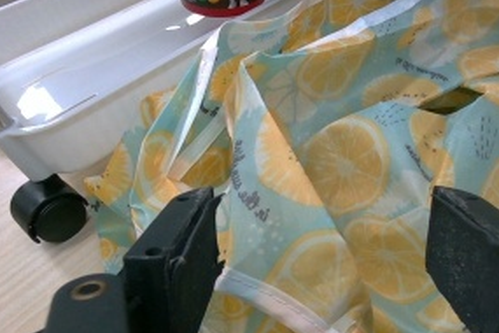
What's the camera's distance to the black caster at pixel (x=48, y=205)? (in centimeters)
Roughly 21.2 cm from the viewpoint.
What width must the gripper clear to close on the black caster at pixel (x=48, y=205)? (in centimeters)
Roughly 3.9 cm.
